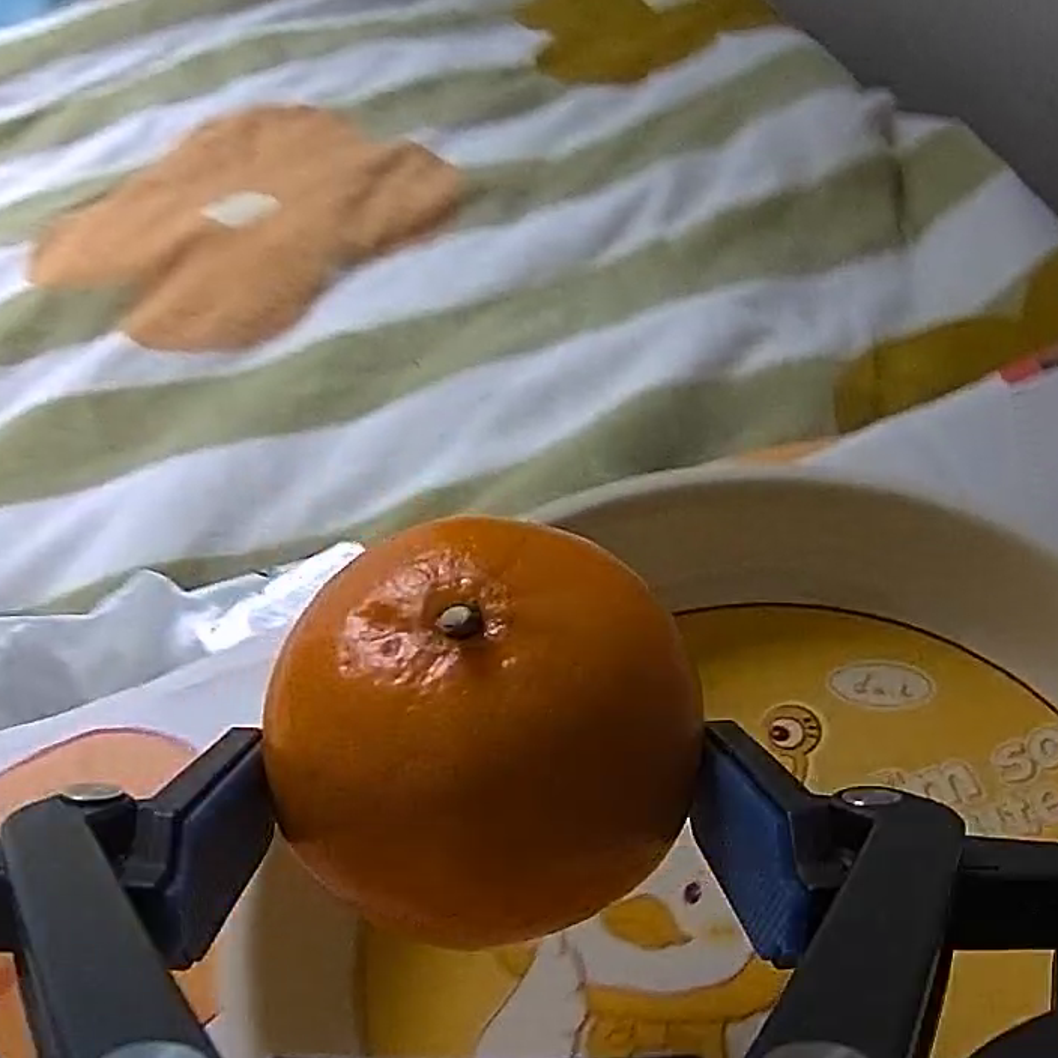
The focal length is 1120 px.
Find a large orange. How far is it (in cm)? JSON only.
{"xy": [483, 717], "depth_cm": 12.5}
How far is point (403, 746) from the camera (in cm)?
12.5
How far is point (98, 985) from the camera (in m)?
0.072
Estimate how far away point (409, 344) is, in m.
0.627
